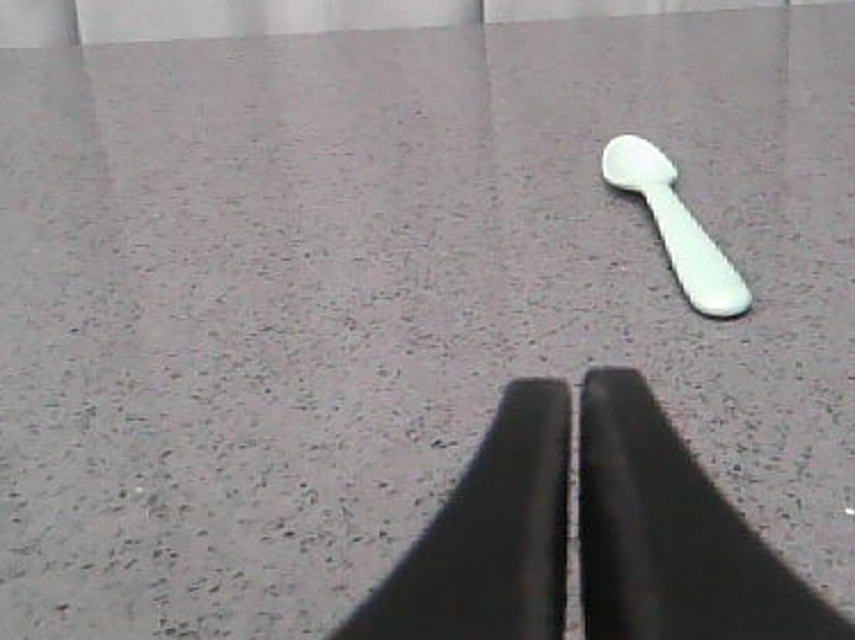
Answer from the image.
Input: distance from camera to the spoon seen at [677, 225] (inches)?
Output: 17.6 inches
Input: Is the spoon seen at [677, 225] located at the right of the gripper, in this picture? Yes or no?
Output: yes
